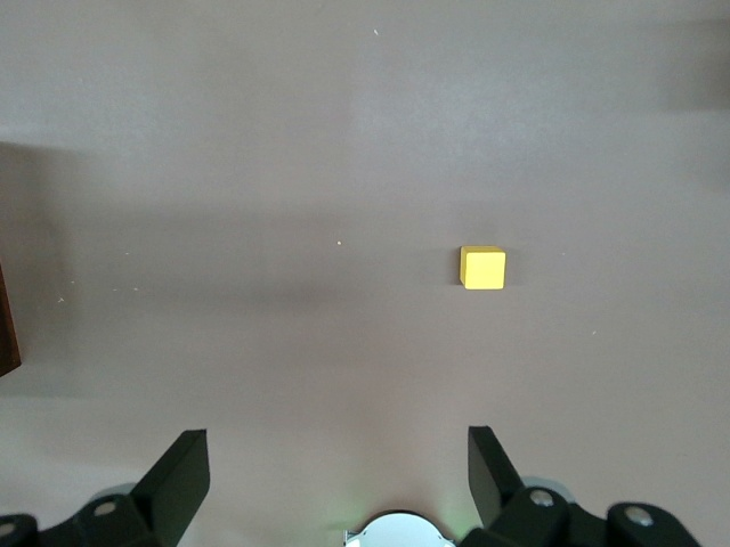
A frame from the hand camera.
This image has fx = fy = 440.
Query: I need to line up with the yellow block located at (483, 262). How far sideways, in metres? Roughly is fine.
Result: 0.16 metres to the right, more or less.
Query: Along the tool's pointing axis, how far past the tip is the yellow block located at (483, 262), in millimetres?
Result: About 408 millimetres.
